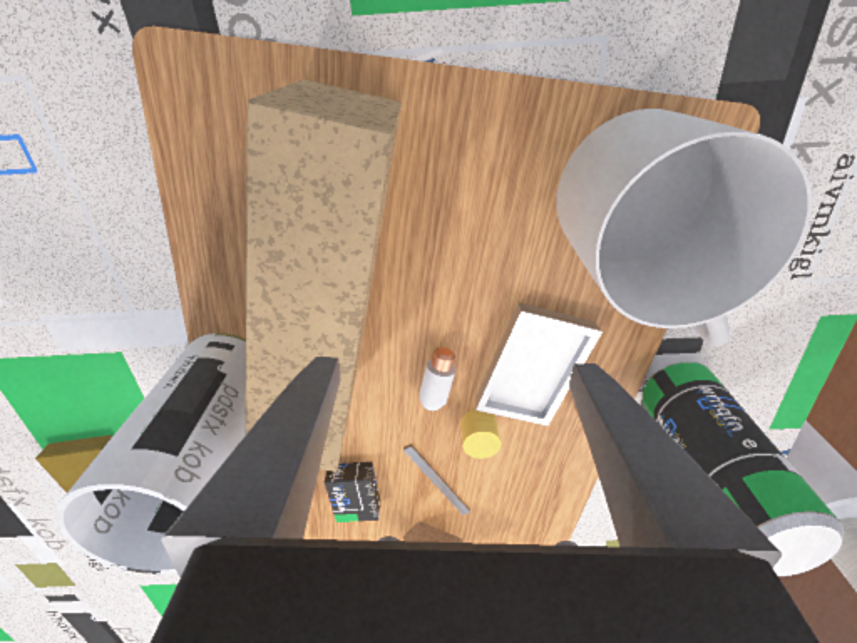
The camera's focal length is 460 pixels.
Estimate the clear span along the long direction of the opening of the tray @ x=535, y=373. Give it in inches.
3.2

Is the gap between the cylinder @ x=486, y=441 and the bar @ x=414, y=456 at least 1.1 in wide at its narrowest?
yes

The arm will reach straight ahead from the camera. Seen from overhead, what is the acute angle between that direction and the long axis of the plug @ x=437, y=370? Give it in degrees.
12

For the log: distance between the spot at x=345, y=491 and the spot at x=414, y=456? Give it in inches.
2.5

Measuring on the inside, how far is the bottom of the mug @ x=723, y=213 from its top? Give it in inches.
3.0

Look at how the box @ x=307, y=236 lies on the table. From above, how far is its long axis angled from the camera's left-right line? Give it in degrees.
78

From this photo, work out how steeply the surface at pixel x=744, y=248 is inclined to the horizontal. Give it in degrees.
89

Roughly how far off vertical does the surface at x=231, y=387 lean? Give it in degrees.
2

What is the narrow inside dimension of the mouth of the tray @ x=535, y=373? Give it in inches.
1.9

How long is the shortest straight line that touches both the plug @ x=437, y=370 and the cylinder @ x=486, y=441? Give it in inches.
1.1

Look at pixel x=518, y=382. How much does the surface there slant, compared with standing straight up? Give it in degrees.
90

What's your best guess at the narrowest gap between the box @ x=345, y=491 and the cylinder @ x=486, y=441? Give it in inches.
3.3

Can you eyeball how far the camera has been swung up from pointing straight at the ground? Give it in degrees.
32

